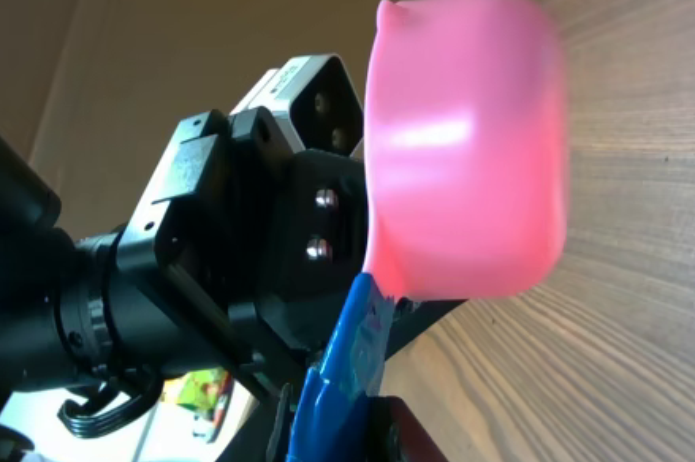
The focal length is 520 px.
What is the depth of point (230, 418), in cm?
225.6
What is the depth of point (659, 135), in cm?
37.1
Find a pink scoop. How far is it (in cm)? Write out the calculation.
Pixel: (463, 128)
Endpoints: (366, 145), (565, 145)
Apparent size = 565 - 366 = 199 px
Physical size ≈ 3.9 cm
Distance = focal length × physical size / apparent size = 520 × 3.9 / 199 = 10.2 cm
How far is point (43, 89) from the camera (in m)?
0.811
